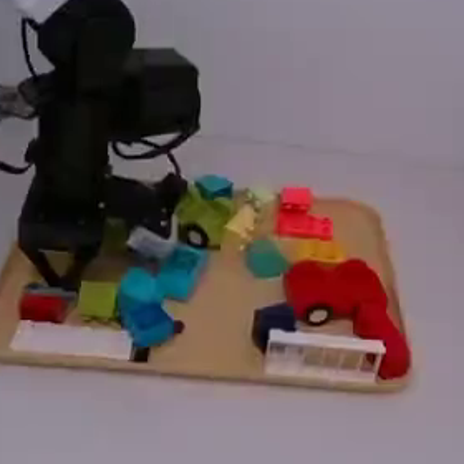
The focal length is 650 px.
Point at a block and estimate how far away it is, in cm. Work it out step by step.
Pixel: (264, 261)
Opposite edges: (252, 242), (276, 277)
Size in pixels = √((276 − 252)² + (277 − 242)²) = 42 px
Real size ≈ 4.5 cm
Distance from the camera = focal length × real size ÷ size in pixels = 650 × 4.5 ÷ 42 = 69.6 cm
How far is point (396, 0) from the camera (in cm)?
76.0
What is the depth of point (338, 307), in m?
0.60
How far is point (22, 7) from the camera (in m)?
0.42
